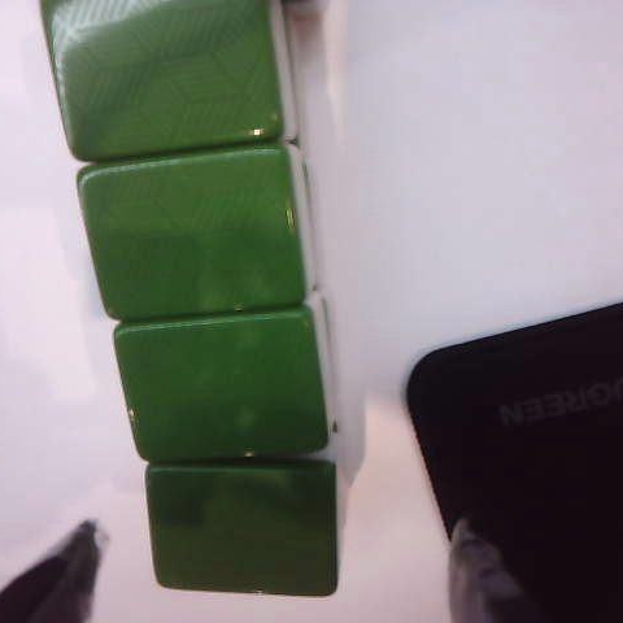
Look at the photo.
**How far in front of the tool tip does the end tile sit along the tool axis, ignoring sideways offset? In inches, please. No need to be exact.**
About 1 inch.

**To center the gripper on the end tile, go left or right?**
Left.

